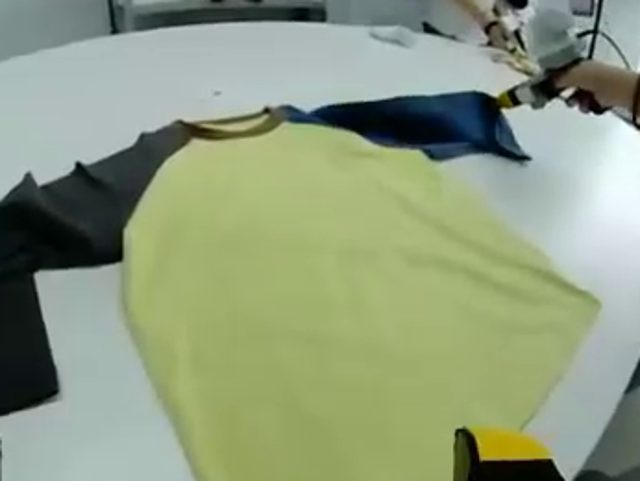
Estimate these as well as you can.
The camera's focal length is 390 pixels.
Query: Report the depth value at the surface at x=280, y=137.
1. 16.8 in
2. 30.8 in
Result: 1. 16.8 in
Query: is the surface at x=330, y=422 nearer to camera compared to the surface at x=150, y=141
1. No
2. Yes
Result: 2. Yes
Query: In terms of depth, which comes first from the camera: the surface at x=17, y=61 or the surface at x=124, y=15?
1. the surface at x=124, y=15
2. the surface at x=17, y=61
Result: 2. the surface at x=17, y=61
